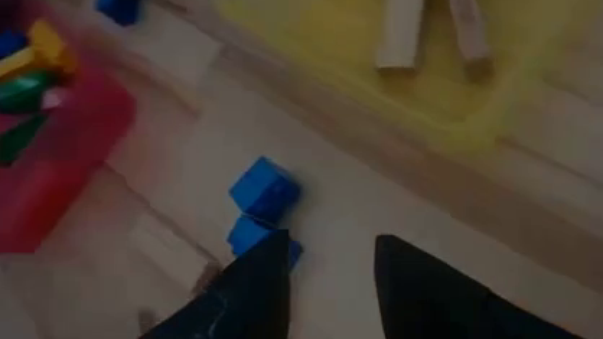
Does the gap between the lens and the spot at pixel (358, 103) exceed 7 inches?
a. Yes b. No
a
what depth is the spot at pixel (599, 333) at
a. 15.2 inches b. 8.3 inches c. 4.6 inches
b
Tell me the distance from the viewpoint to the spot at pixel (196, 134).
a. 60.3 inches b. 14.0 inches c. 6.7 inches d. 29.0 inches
b
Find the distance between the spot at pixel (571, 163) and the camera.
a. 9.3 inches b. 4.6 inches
a
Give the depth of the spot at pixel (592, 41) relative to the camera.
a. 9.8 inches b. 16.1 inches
a
